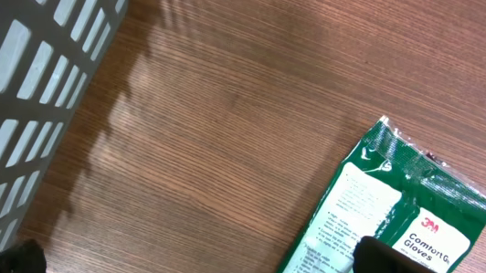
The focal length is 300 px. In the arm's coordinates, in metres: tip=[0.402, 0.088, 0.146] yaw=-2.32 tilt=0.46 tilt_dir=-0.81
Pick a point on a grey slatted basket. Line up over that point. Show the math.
Grey slatted basket: pixel (7, 43)
Where the gripper would land: (194, 191)
Gap right in the picture ~ -0.075 m
Gap up in the picture ~ 0.075 m
Picture right, in the arm's axes = (cos(yaw), sin(yaw)) = (cos(-2.32), sin(-2.32)) = (-0.681, -0.732)
Picture up, in the arm's axes = (-sin(yaw), cos(yaw)) = (0.732, -0.681)
Move = gap right * picture right + gap up * picture up = -0.075 * (-0.681, -0.732) + 0.075 * (0.732, -0.681) = (0.106, 0.004) m
New position = tip + move = (0.402, 0.088) + (0.106, 0.004) = (0.508, 0.092) m
Length of the move = sqrt(0.106**2 + 0.004**2) = 0.106 m
Lined up already (within 0.02 m)? 0.106 >= 0.02, so no
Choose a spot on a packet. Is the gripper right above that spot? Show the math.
Packet: pixel (396, 198)
Where the gripper would land: (194, 191)
Gap right in the picture ~ 0.168 m
Gap up in the picture ~ -0.005 m
Picture right, in the arm's axes = (cos(yaw), sin(yaw)) = (cos(-2.32), sin(-2.32)) = (-0.681, -0.732)
Picture up, in the arm's axes = (-sin(yaw), cos(yaw)) = (0.732, -0.681)
Move = gap right * picture right + gap up * picture up = 0.168 * (-0.681, -0.732) + (-0.005) * (0.732, -0.681) = (-0.118, -0.120) m
New position = tip + move = (0.402, 0.088) + (-0.118, -0.120) = (0.284, -0.032) m
Length of the move = sqrt((-0.118)**2 + (-0.120)**2) = 0.168 m
Lined up (within 0.02 m)? 0.168 >= 0.02, so no
